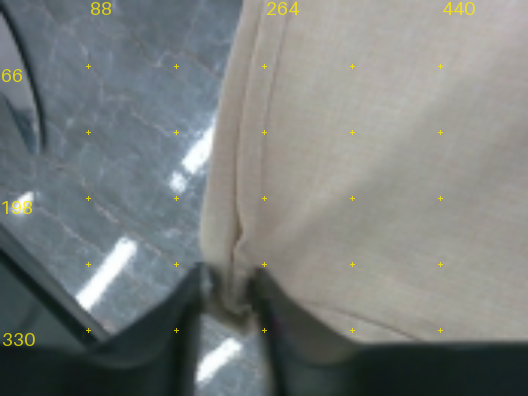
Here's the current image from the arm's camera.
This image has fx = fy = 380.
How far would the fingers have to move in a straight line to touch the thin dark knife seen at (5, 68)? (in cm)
The fingertips are 16.2cm from the thin dark knife seen at (5, 68).

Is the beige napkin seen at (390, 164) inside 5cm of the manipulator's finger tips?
No.

